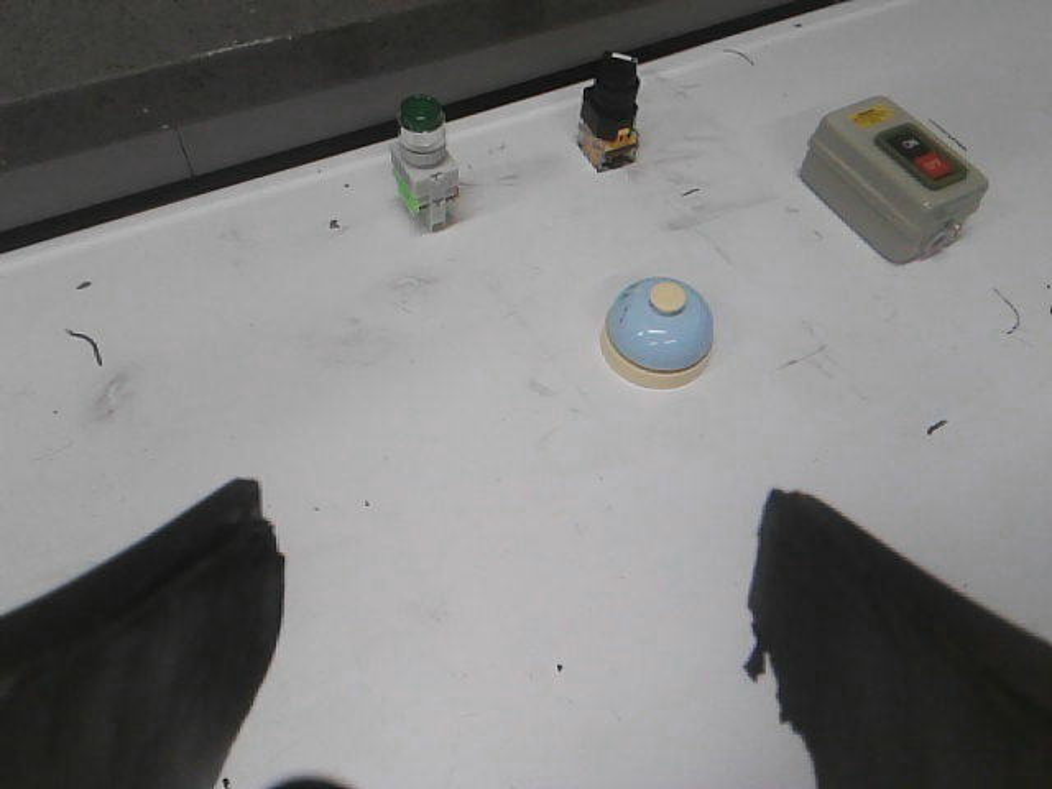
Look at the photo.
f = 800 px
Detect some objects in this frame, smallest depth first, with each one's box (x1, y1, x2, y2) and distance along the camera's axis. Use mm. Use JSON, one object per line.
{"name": "green push button switch", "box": [399, 94, 445, 133], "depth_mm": 443}
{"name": "gray switch box", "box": [801, 95, 988, 263], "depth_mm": 489}
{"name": "black push button switch", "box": [884, 127, 930, 159], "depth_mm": 494}

